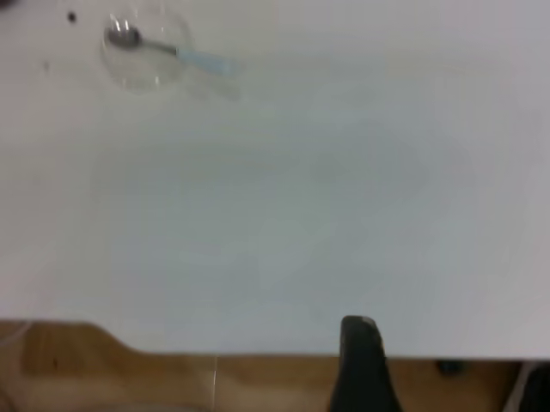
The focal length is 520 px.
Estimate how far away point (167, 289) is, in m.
0.452
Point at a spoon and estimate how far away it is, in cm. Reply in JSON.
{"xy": [125, 36], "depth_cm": 51.0}
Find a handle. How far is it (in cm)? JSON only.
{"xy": [215, 64], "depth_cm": 50.7}
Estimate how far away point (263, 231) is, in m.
0.464
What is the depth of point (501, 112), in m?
0.488
